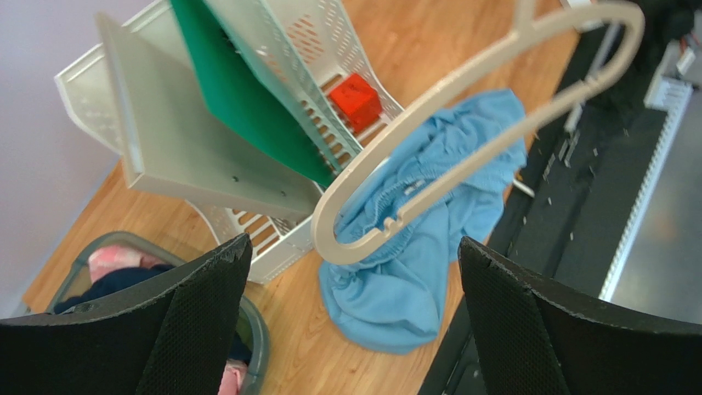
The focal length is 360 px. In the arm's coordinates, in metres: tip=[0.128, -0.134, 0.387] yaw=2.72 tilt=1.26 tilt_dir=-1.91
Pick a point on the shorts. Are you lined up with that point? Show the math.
Shorts: pixel (412, 285)
Where the gripper would land, going straight down: (416, 310)
Error right in the picture ≈ -0.004 m
Error up in the picture ≈ 0.032 m
Picture right, in the arm's axes = (cos(yaw), sin(yaw)) = (cos(2.72), sin(2.72)) = (-0.912, 0.409)
Picture up, in the arm's axes = (-sin(yaw), cos(yaw)) = (-0.409, -0.912)
Move = error right · picture right + error up · picture up = -0.004 · (-0.912, 0.409) + 0.032 · (-0.409, -0.912) = (-0.009, -0.031) m
New position = tip + move = (0.128, -0.134) + (-0.009, -0.031) = (0.119, -0.165) m
Length of the move = √((-0.009)² + (-0.031)²) = 0.032 m
Lined up (within 0.02 m)? 0.032 ≥ 0.02, so no
